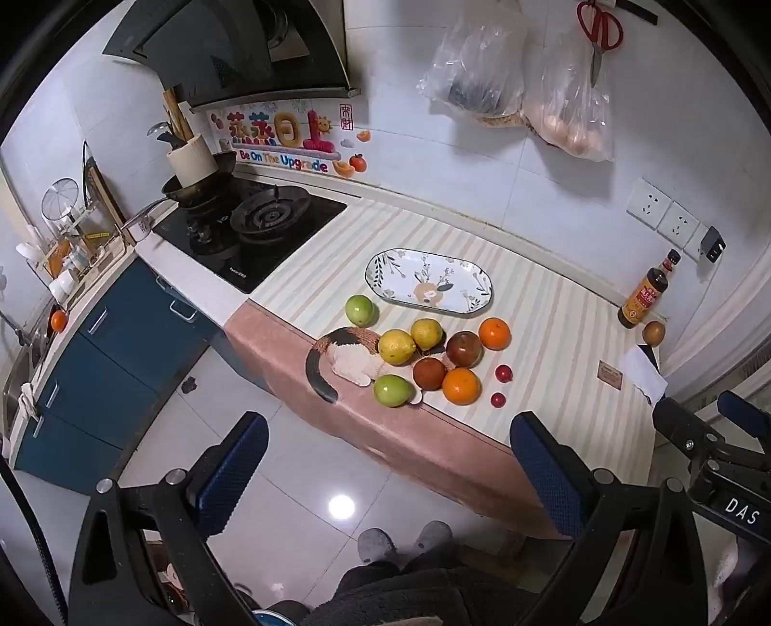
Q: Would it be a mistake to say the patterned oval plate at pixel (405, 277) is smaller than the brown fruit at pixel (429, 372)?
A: Yes.
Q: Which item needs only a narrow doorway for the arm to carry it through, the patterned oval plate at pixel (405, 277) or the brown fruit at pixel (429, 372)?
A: The brown fruit.
